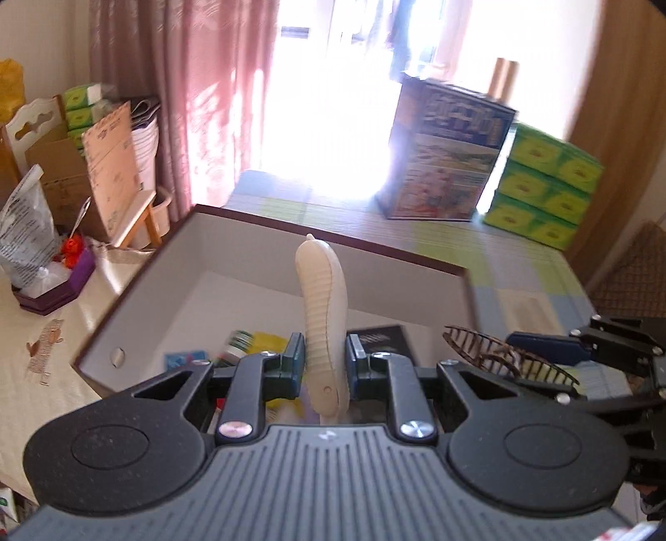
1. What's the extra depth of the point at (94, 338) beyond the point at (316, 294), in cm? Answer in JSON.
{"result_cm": 5.8}
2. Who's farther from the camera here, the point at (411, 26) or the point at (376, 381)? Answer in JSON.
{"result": "point at (411, 26)"}
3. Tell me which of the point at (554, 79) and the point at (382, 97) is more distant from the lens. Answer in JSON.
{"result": "point at (382, 97)"}
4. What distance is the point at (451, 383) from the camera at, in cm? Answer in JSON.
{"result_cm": 7.6}
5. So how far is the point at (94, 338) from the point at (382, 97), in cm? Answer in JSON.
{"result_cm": 164.5}
